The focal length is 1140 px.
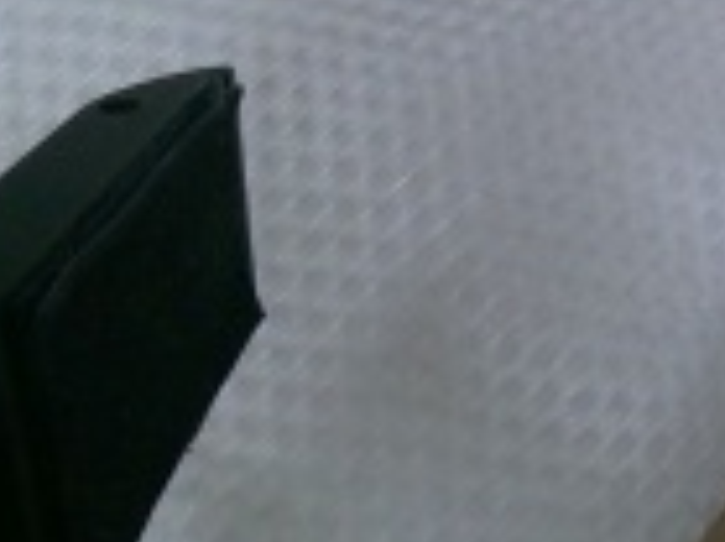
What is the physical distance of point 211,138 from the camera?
0.327 feet

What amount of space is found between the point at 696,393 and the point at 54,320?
10.1 cm

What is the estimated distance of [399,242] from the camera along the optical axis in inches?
6.52

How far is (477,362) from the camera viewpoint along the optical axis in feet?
0.527

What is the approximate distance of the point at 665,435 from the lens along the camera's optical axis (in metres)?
0.154

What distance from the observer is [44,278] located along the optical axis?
0.077 metres

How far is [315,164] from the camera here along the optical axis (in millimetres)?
170

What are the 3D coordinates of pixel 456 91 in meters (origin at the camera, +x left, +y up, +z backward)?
(-0.014, 0.027, -0.168)

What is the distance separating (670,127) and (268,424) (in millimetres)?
70

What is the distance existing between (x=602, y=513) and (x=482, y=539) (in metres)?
0.016

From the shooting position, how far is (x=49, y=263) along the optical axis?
7.8cm

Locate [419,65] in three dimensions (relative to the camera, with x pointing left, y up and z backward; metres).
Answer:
(-0.009, 0.031, -0.170)

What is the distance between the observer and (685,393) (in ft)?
0.505

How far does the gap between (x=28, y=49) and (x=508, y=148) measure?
75mm

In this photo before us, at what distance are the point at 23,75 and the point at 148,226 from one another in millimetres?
103

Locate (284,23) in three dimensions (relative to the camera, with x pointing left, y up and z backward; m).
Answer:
(0.011, 0.038, -0.176)

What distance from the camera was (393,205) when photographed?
0.167 metres

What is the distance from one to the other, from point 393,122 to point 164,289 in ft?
0.271
